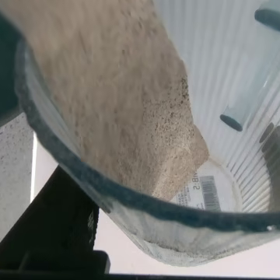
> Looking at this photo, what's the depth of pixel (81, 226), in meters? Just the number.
0.081
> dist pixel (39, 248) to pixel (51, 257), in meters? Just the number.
0.005
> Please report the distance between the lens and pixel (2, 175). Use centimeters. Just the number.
31.7
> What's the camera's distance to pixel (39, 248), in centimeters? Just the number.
6.8
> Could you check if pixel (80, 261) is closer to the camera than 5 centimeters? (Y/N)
N.
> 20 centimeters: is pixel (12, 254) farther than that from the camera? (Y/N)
N.
